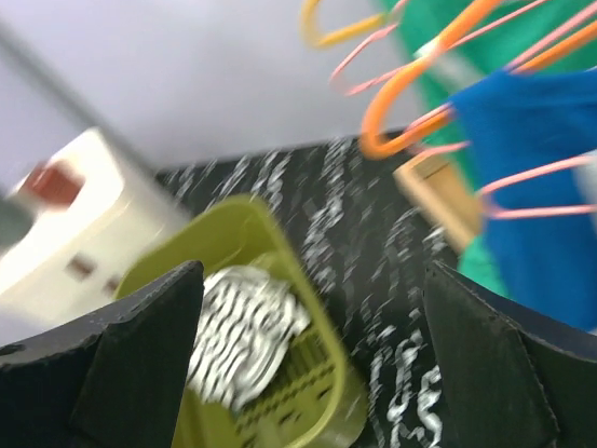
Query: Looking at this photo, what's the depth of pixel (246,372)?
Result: roughly 57.6 cm
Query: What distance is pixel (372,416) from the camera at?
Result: roughly 56.1 cm
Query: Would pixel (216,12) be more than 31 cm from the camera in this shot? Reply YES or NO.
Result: YES
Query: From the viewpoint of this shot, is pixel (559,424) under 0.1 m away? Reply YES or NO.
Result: YES
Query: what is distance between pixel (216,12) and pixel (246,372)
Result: roughly 56.7 cm
